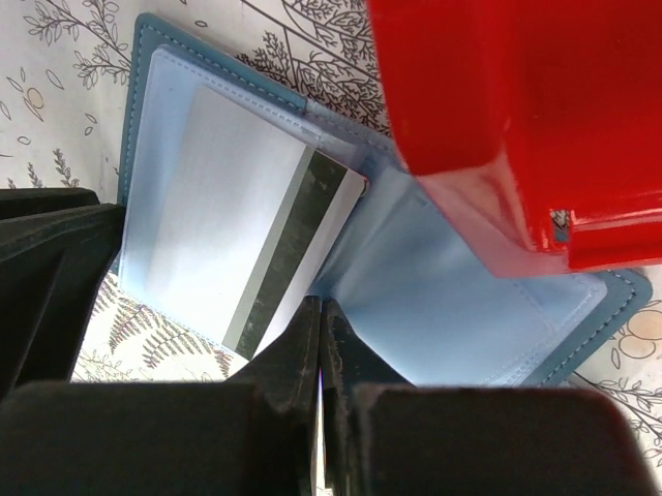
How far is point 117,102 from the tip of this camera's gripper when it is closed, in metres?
0.10

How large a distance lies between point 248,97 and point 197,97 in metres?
0.02

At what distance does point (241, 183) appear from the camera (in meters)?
0.13

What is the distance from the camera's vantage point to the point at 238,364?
18.6 centimetres

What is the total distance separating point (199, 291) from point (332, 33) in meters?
0.10

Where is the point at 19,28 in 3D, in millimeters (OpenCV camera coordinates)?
(-106, -75, 150)

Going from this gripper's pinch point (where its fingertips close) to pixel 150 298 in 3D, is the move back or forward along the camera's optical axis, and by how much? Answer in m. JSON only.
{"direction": "forward", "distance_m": 0.020}

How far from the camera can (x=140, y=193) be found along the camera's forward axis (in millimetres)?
146

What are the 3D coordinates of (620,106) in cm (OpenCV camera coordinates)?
(5.8, -2.9, 9.1)

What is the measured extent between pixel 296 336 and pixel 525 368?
72 millimetres

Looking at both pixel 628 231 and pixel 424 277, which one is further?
pixel 424 277

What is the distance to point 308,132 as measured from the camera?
12.3 cm

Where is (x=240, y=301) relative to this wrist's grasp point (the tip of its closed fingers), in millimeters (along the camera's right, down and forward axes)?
(-28, -1, 6)

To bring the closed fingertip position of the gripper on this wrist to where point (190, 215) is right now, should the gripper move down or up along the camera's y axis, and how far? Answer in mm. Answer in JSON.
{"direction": "up", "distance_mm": 31}

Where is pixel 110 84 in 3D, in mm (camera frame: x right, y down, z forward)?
(-73, -54, 147)

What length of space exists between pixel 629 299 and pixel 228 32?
0.13 m

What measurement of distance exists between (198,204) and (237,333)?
51mm

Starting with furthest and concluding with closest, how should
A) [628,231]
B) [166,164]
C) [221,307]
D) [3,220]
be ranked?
1. [221,307]
2. [166,164]
3. [3,220]
4. [628,231]

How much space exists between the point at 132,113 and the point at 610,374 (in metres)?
0.17

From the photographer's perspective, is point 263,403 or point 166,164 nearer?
point 263,403

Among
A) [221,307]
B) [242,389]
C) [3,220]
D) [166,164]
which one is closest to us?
[242,389]

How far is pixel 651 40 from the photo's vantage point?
0.09 m

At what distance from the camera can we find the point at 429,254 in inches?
4.96

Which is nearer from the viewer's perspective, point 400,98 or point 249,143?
point 400,98

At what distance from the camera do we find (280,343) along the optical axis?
10.1 centimetres

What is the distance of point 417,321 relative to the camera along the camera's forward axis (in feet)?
0.45

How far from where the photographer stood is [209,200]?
0.459 feet
